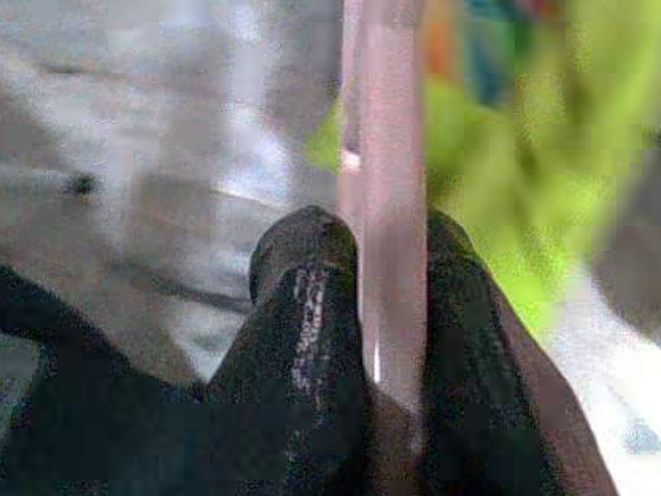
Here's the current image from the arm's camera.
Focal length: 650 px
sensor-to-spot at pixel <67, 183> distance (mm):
840
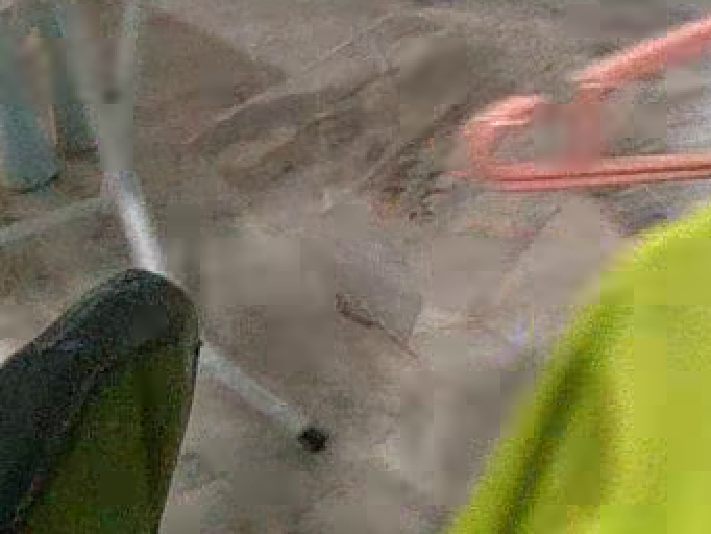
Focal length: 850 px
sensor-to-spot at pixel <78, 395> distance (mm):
70
